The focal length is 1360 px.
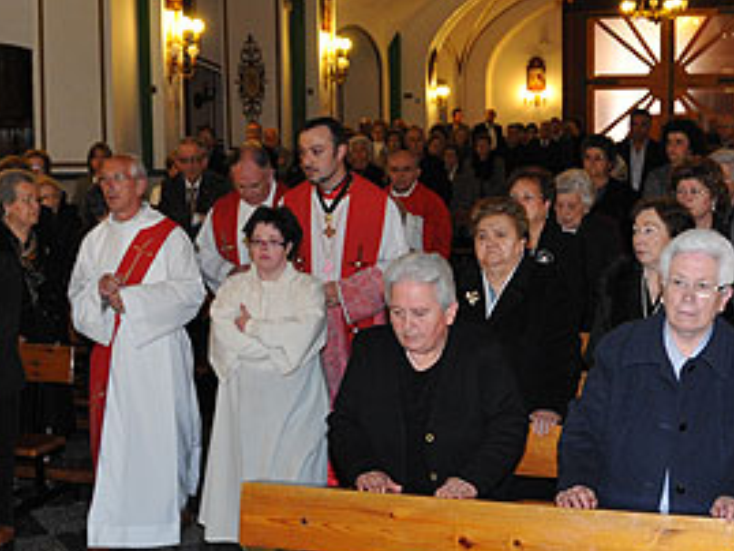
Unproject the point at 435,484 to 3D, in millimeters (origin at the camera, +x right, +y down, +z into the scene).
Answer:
(200, 623, 4096)

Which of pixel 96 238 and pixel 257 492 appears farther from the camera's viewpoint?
pixel 96 238

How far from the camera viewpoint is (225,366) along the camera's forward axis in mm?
5486

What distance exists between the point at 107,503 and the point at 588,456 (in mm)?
2541

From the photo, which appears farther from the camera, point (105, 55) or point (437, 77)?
point (437, 77)

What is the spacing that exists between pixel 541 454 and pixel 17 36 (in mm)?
12877

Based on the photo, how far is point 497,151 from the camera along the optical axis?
16.7 metres

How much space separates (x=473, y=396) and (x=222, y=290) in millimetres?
1681

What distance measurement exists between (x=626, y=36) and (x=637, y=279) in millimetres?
22377

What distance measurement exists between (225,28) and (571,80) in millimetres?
11381

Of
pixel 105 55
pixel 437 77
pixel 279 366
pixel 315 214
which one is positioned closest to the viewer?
pixel 279 366

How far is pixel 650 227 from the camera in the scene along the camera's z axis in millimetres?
5082

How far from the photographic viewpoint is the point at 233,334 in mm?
5397

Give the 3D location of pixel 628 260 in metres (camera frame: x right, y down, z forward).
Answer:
(1.08, -0.06, 5.76)

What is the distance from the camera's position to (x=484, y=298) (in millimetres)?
5018

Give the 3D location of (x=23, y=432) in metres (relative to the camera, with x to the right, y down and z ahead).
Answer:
(-1.72, 0.79, 6.69)

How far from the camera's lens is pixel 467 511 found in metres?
3.56

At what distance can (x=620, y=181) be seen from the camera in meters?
10.0

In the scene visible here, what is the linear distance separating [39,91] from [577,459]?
10.3 meters

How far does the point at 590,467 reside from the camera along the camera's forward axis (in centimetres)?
385

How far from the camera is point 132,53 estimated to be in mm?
13231

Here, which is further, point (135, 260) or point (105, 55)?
point (105, 55)

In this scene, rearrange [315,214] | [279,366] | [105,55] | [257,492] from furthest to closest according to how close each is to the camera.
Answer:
[105,55] > [315,214] > [279,366] > [257,492]
